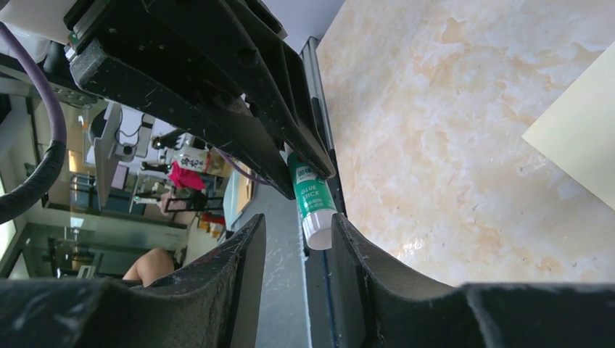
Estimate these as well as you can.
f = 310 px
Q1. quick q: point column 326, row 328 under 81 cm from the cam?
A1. yes

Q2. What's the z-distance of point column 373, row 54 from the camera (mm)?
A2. 486 mm

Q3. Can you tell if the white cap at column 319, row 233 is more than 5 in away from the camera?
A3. yes

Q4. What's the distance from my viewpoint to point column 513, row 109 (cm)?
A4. 26.6 cm

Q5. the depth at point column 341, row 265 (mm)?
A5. 109 mm

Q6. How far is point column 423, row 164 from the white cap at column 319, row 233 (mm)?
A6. 231 mm

